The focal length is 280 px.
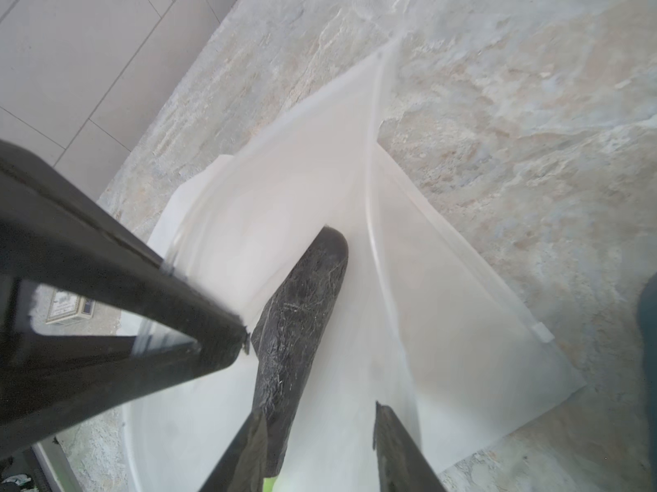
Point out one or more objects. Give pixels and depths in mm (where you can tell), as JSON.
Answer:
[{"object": "marble table", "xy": [535, 107], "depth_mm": 257}, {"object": "eggplant", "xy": [296, 324]}]

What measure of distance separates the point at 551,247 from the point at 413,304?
107 mm

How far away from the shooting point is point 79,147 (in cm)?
46.7

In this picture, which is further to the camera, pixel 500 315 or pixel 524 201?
pixel 524 201

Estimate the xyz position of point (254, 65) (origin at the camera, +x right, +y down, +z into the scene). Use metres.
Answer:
(-0.114, -0.255, 0.431)

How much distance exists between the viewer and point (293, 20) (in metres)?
0.439

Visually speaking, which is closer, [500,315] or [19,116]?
[500,315]

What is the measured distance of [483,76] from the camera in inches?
11.30

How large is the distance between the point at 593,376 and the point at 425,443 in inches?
4.45

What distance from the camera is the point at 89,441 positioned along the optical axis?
278 mm

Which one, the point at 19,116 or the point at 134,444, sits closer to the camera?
the point at 134,444

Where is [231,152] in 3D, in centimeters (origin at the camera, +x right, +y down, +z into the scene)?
(-13.3, -11.6, 37.6)

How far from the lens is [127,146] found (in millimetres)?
522

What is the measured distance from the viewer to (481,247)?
227 mm

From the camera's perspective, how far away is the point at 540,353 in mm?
187

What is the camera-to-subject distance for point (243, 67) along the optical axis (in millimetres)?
440

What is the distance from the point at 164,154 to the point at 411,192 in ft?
1.247

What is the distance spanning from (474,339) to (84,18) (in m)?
0.659
